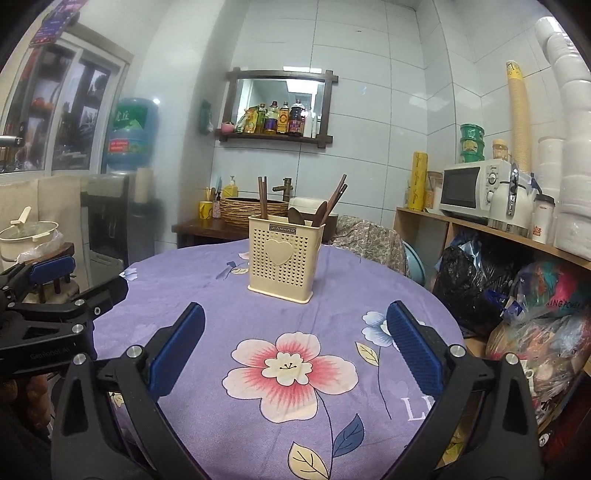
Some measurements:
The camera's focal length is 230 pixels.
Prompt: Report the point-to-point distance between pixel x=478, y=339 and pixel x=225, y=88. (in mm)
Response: Best guess: 2017 millimeters.

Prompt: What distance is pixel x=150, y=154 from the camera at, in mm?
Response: 1017 millimeters.

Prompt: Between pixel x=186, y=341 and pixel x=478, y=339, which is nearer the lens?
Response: Pixel x=186, y=341 is nearer the lens.

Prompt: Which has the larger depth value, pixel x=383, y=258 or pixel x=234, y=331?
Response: Pixel x=383, y=258 is more distant.

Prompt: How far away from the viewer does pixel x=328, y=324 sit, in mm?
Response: I'd estimate 371 millimeters.

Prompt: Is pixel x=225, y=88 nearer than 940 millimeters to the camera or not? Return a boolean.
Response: false

